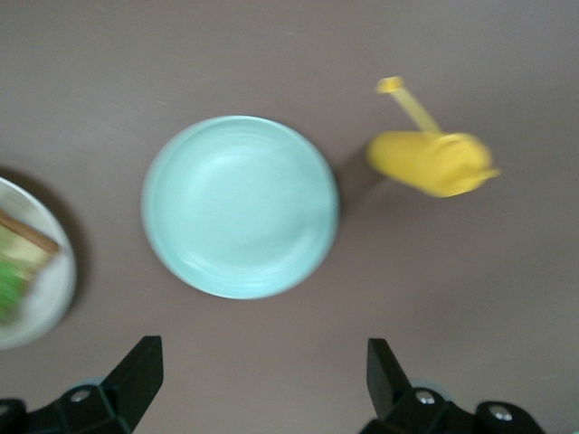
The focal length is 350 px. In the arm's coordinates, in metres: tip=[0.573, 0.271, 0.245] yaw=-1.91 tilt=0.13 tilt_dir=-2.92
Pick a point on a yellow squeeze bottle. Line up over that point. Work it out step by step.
Yellow squeeze bottle: pixel (445, 165)
Going straight down, the gripper lands at: (265, 224)
Gap right in the image ≈ 0.128 m
Gap up in the image ≈ 0.075 m
Image right, in the arm's axes = (cos(yaw), sin(yaw)) = (cos(-1.91), sin(-1.91)) = (-0.333, -0.943)
Image up, in the arm's axes = (-sin(yaw), cos(yaw)) = (0.943, -0.333)
Move = gap right × image right + gap up × image up = 0.128 × (-0.333, -0.943) + 0.075 × (0.943, -0.333) = (0.028, -0.146) m
Goal = tip + move = (0.573, 0.271) + (0.028, -0.146) = (0.601, 0.125) m
Length of the move = √(0.028² + (-0.146)²) = 0.149 m
Already lined up (within 0.02 m)? 0.149 ≥ 0.02, so no
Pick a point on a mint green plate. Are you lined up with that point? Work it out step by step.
Mint green plate: pixel (242, 208)
Going straight down, the gripper lands at: (265, 224)
Gap right in the image ≈ -0.025 m
Gap up in the image ≈ 0.019 m
Image right, in the arm's axes = (cos(yaw), sin(yaw)) = (cos(-1.91), sin(-1.91)) = (-0.333, -0.943)
Image up, in the arm's axes = (-sin(yaw), cos(yaw)) = (0.943, -0.333)
Move = gap right × image right + gap up × image up = -0.025 × (-0.333, -0.943) + 0.019 × (0.943, -0.333) = (0.026, 0.017) m
Goal = tip + move = (0.573, 0.271) + (0.026, 0.017) = (0.599, 0.288) m
Length of the move = √(0.026² + 0.017²) = 0.031 m
Lined up (within 0.02 m)? 0.031 ≥ 0.02, so no
